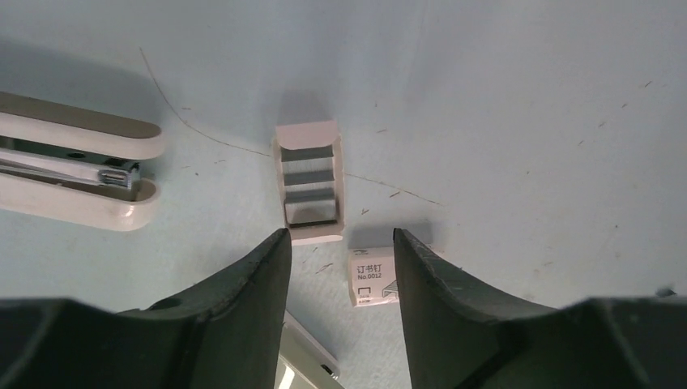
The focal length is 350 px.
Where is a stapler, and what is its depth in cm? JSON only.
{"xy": [53, 168], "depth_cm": 14.0}
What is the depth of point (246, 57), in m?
0.157
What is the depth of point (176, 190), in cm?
17.5
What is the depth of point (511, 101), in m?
0.186
